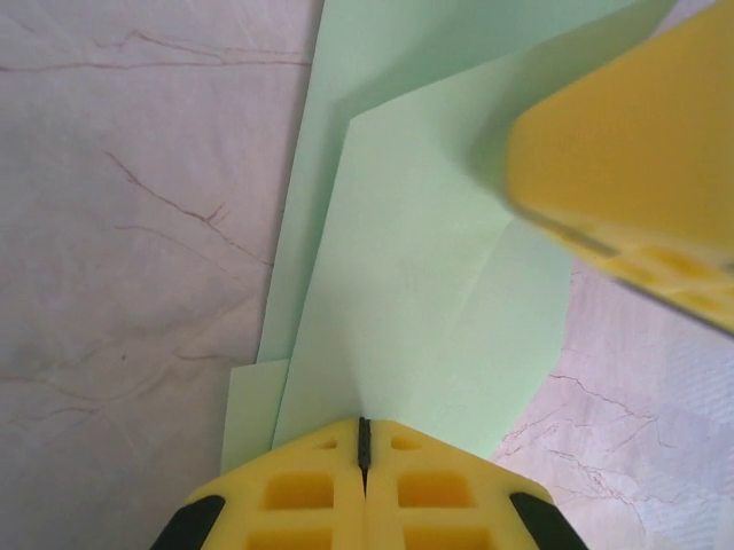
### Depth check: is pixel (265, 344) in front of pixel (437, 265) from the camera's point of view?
yes

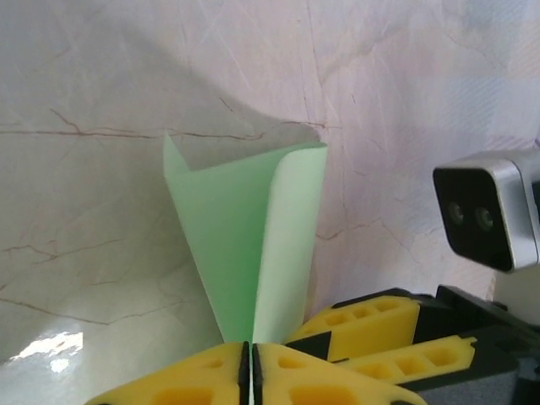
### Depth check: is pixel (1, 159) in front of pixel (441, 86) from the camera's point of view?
yes

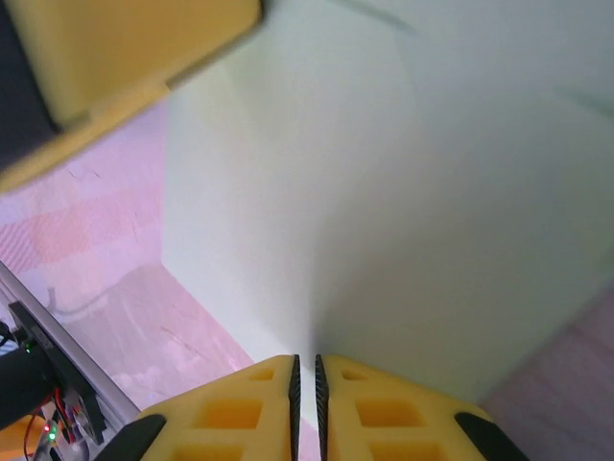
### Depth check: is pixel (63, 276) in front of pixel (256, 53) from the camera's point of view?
no

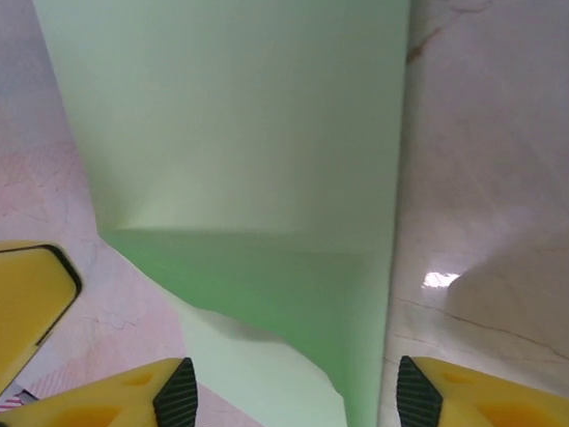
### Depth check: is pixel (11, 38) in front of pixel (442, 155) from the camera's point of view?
no

